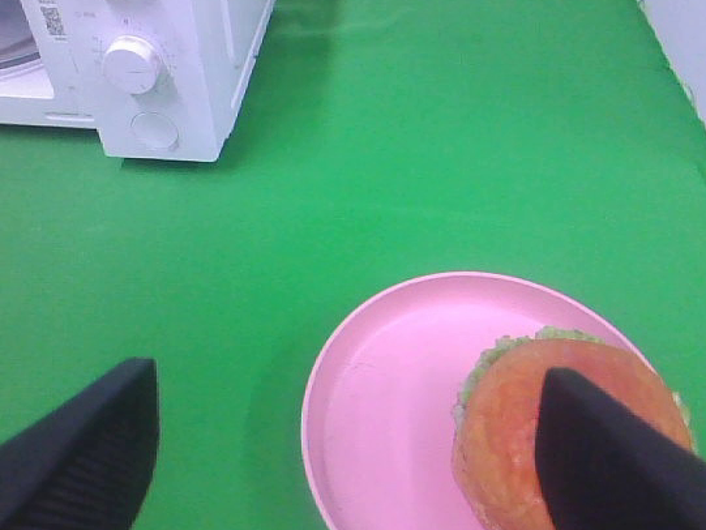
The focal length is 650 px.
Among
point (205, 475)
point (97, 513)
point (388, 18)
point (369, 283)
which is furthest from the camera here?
point (388, 18)

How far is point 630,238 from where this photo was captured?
478 mm

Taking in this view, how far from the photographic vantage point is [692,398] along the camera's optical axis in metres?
0.388

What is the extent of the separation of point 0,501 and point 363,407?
1.015ft

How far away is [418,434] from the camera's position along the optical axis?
363mm

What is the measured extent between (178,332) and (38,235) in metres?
0.147

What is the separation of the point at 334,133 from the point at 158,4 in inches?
7.26

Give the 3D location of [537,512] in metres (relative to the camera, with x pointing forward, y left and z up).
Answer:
(0.262, -0.072, -0.097)

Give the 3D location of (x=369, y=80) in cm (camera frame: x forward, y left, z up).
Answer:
(61.8, -1.6, 17.7)

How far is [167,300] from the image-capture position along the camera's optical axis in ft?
1.437

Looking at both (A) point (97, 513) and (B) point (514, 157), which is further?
(B) point (514, 157)

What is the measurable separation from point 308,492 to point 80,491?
0.911 feet

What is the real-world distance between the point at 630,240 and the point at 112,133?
402 millimetres

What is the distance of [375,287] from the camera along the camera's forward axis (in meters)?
0.445

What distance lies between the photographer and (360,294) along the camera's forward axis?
441mm

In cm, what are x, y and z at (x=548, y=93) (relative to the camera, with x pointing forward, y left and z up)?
(60.3, -18.2, 16.0)

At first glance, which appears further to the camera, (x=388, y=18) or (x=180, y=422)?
(x=388, y=18)

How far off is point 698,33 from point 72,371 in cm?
58.7

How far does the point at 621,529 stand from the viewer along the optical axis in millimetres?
95

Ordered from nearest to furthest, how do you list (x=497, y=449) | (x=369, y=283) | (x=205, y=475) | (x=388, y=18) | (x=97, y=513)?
(x=97, y=513) < (x=497, y=449) < (x=205, y=475) < (x=369, y=283) < (x=388, y=18)

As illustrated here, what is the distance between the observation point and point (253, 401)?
0.386 m

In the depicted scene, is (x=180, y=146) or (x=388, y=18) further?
(x=388, y=18)

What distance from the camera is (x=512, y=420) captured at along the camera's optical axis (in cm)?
28.5
